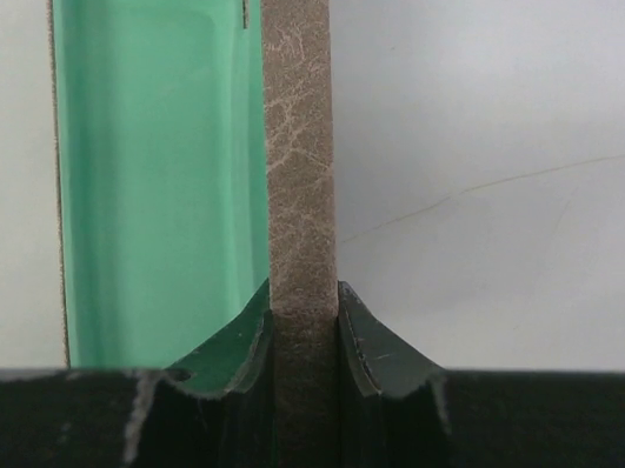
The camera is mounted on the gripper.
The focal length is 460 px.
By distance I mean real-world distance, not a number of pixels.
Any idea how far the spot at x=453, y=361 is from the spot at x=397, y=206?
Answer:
86 millimetres.
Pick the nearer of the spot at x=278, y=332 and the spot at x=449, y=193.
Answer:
The spot at x=278, y=332.
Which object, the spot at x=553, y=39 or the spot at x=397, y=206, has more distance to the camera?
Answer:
The spot at x=553, y=39.
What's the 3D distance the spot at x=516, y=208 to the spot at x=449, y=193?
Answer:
46 millimetres.
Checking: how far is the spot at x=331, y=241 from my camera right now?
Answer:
112 millimetres.
